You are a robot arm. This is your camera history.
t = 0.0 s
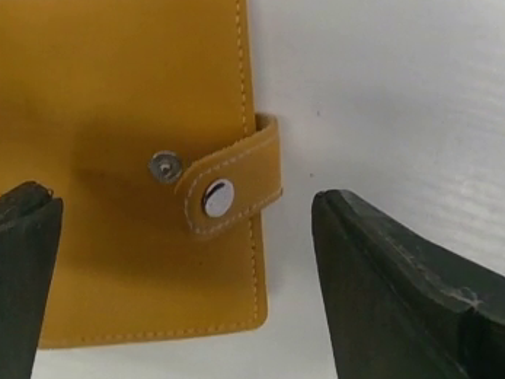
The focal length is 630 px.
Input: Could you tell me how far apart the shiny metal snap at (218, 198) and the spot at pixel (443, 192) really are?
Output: about 0.072 m
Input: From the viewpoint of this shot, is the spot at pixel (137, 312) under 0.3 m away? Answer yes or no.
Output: yes
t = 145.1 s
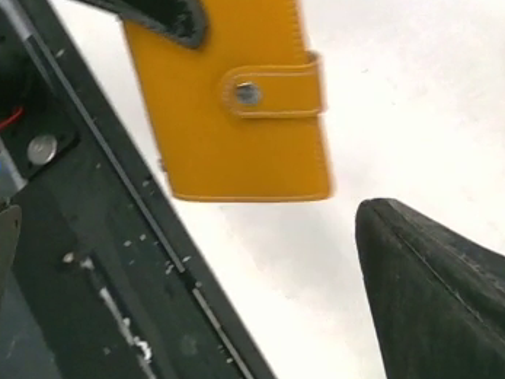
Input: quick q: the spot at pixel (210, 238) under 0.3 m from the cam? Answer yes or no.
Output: no
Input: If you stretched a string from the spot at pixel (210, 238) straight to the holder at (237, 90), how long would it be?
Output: about 0.289 m
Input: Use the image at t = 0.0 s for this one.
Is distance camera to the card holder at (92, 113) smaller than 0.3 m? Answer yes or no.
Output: yes
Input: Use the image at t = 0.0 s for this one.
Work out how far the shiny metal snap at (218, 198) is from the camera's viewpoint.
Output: about 0.161 m
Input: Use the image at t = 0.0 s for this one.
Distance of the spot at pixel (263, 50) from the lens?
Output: about 0.173 m
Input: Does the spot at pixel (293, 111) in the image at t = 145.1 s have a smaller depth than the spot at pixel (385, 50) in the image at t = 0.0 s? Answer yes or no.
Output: no
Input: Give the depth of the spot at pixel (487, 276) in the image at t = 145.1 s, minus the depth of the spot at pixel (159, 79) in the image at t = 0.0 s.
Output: -0.064 m
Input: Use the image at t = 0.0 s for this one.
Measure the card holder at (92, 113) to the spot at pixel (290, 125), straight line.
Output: about 0.057 m
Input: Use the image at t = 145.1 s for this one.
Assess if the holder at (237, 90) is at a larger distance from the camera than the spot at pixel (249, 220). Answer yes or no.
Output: no
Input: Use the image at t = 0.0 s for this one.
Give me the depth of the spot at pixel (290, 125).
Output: about 0.182 m
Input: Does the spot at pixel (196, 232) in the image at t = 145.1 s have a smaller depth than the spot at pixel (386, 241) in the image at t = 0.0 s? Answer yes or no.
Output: no
